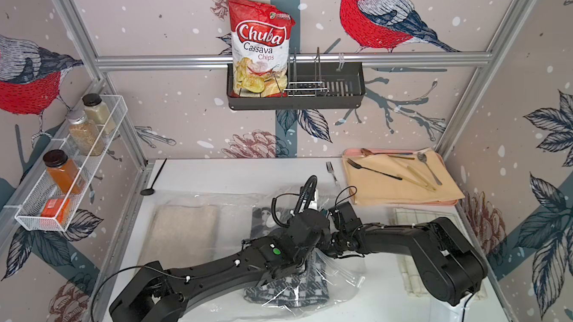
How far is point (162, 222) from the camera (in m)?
1.015
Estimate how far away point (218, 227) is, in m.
1.032
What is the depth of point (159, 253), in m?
0.926
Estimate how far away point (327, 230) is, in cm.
61.5
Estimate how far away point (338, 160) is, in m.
1.239
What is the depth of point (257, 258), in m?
0.568
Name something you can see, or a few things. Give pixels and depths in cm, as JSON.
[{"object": "black spoon at edge", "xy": [149, 191], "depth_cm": 114.1}, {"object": "silver fork", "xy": [329, 167], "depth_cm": 120.5}, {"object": "small orange box", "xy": [60, 206], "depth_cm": 65.2}, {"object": "orange spice jar", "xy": [63, 174], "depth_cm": 68.2}]
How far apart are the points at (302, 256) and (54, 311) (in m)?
0.663
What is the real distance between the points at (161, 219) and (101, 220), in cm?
19.5
